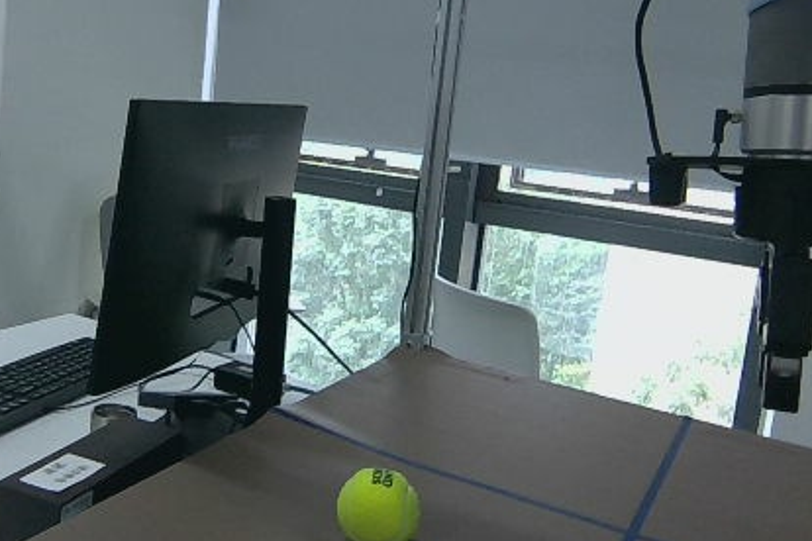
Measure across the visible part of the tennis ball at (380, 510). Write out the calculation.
Physical size: about 6.6 cm
Endpoints: (338, 510), (418, 510)
Size in pixels = 418 - 338 = 80 px
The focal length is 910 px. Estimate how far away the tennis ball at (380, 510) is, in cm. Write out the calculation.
Distance from the camera = focal length * physical size / size in pixels = 910 * 6.6 / 80 = 75.1 cm
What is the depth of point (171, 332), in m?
1.078
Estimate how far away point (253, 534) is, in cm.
76.5
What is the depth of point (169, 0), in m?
2.729
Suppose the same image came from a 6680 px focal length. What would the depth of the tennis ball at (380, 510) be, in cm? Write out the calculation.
Distance from the camera = focal length * physical size / size in pixels = 6680 * 6.6 / 80 = 551.1 cm
